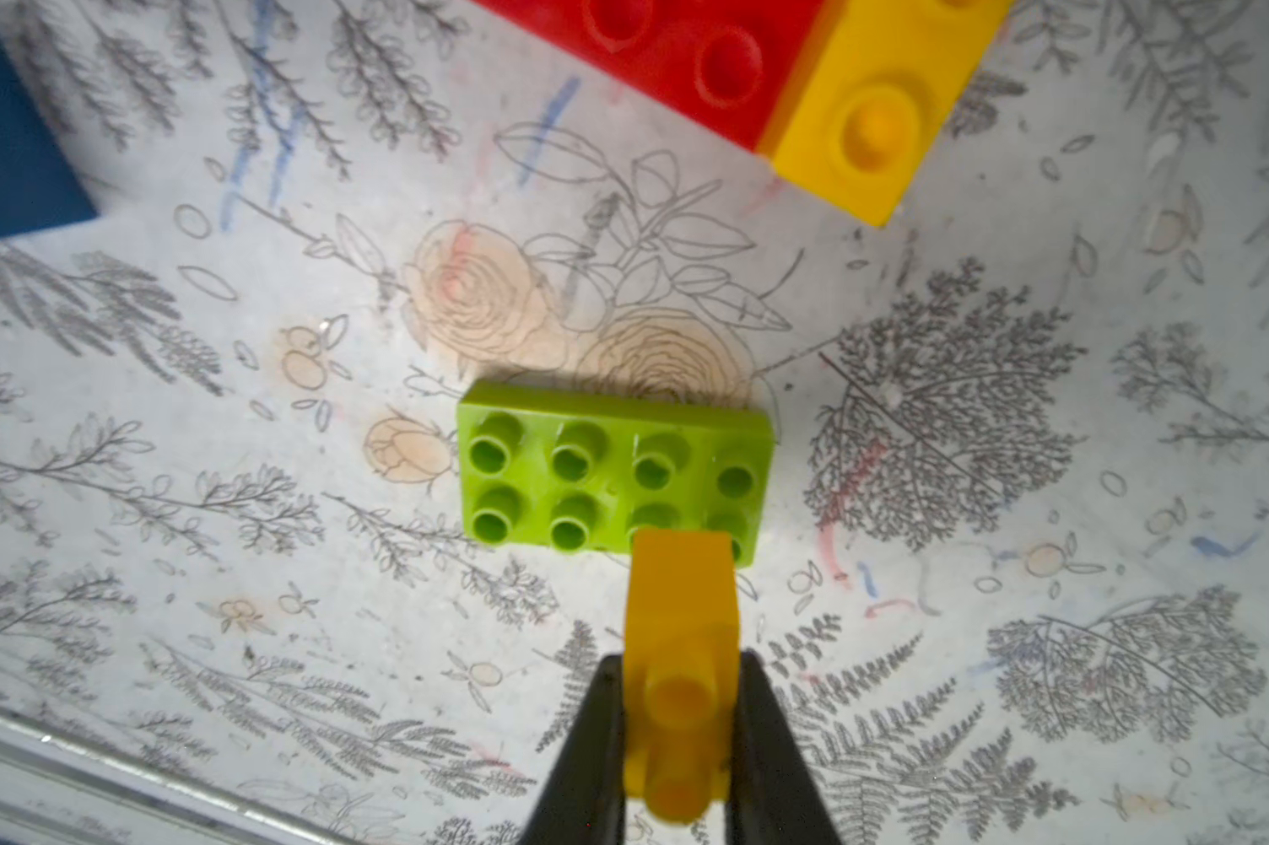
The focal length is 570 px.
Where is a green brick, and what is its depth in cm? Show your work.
Position in the image: (580, 468)
Opposite edges: (461, 460), (764, 493)
Apparent size = √((764 − 461)² + (493 − 460)²) = 305 px
Physical size ≈ 6.0 cm
Distance = focal length × physical size ÷ apparent size = 570 × 6.0 ÷ 305 = 11.2 cm
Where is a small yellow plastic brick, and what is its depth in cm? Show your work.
Position in the image: (682, 626)
Opposite edges: (623, 675), (738, 675)
Apparent size = 738 − 623 = 115 px
Physical size ≈ 1.6 cm
Distance = focal length × physical size ÷ apparent size = 570 × 1.6 ÷ 115 = 7.9 cm
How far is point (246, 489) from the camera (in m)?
0.132
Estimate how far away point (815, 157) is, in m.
0.065
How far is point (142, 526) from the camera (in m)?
0.136
